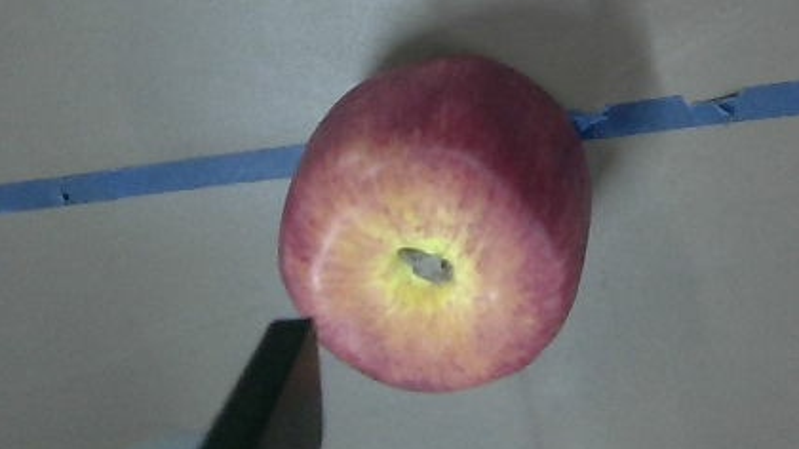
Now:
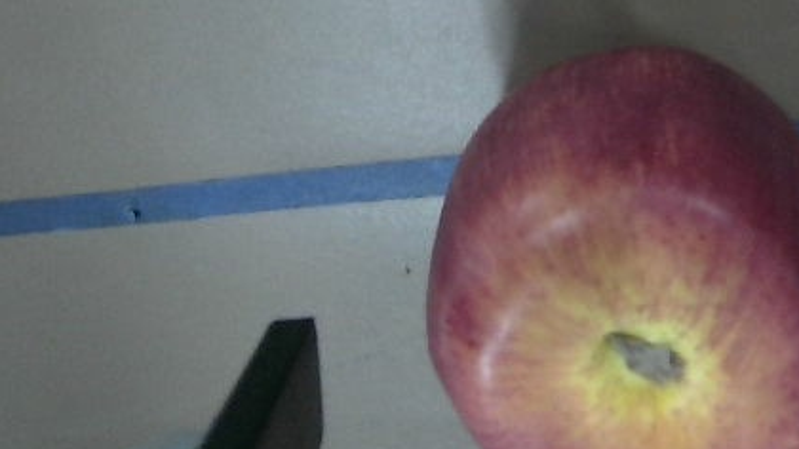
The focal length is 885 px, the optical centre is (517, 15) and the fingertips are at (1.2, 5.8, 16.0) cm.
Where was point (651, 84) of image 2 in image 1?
[440, 79]
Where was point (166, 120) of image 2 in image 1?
[89, 120]
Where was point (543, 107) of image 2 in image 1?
[364, 96]
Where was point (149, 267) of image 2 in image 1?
[76, 241]
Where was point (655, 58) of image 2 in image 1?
[451, 62]
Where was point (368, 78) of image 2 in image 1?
[248, 84]
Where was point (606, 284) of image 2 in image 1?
[393, 212]
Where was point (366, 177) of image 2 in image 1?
[249, 162]
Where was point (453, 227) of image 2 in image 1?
[296, 182]
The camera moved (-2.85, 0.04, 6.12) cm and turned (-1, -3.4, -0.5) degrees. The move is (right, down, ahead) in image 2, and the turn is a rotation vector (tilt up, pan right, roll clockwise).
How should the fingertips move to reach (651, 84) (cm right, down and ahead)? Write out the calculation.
In image 1: (440, 79)
Lens distortion: small
Without the rotation = (440, 79) rotated by (1, 3.4, 0.5) degrees = (492, 63)
Shift in x = 492 − 651 = -159 px
Pixels from centre = 492 − 517 = -25 px
Depth = (focal length × move right − pixels from centre × move ahead) ÷ shift = (885 × (-2.85) − (-25) × 6.12) ÷ (-159) = (-2522.25 − (-153)) ÷ (-159) = -2369.25 ÷ (-159) = 14.9 cm
Right of the camera = (x − centre x) × depth ÷ focal length = (651 − 517) × 14.9 ÷ 885 = 2.3 cm
Down from the camera = (y − centre y) × depth ÷ focal length = (84 − 15) × 14.9 ÷ 885 = 1.2 cm
From the fingertips = (right, down, depth) − fingertips = (2.3, 1.2, 14.9) − (1.2, 5.8, 16.0) = (1.1, -4.6, -1.1) cm
Between the fingers? no
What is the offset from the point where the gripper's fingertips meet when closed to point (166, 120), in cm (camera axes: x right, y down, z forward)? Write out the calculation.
In image 1: (89, 120)
Lens distortion: small
Without the rotation = (89, 120) rotated by (1, 3.4, 0.5) degrees = (152, 98)
Shift in y = 98 − 120 = -22 px
Pixels from centre = 98 − 15 = 83 px
Depth = (focal length × move down − pixels from centre × move ahead) ÷ shift = (885 × 0.04 − 83 × 6.12) ÷ (-22) = (35.4 − 507.96) ÷ (-22) = -472.56 ÷ (-22) = 21.5 cm
Right of the camera = (x − centre x) × depth ÷ focal length = (166 − 517) × 21.5 ÷ 885 = -8.5 cm
Down from the camera = (y − centre y) × depth ÷ focal length = (120 − 15) × 21.5 ÷ 885 = 2.6 cm
From the fingertips = (right, down, depth) − fingertips = (-8.5, 2.6, 21.5) − (1.2, 5.8, 16.0) = (-9.7, -3.2, 5.5) cm
Between the fingers? no
